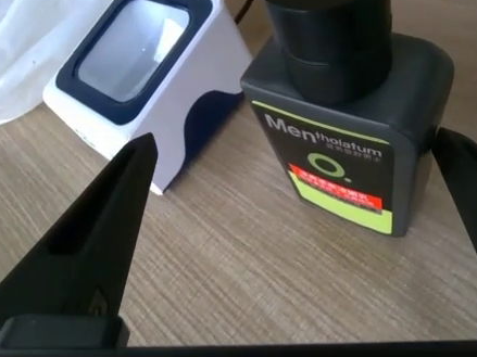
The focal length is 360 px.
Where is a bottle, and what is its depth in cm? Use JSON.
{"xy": [346, 80], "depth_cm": 10.6}
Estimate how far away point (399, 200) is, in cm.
14.8
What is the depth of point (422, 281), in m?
0.179
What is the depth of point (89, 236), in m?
0.087
